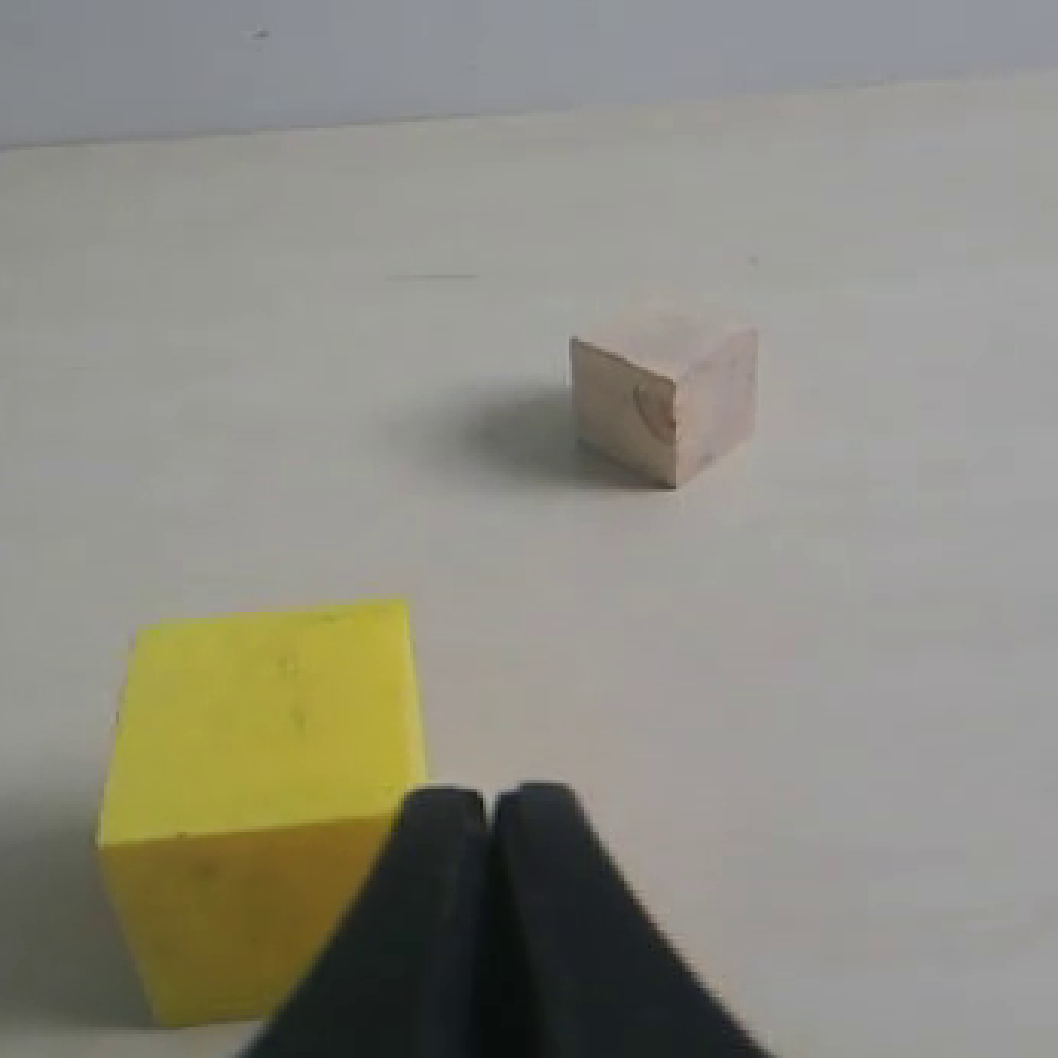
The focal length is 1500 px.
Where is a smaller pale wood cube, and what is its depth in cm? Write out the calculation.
Position in the image: (665, 383)
Edge pixels: (573, 395), (753, 395)
Size in pixels = 753 - 573 = 180 px
True size ≈ 5.4 cm
Distance from the camera = focal length · true size / size in pixels = 1500 · 5.4 / 180 = 45.0 cm
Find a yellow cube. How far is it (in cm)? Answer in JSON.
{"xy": [270, 729], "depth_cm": 30.2}
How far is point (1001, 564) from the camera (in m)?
0.409
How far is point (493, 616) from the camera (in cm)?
41.0
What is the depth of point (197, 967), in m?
0.307
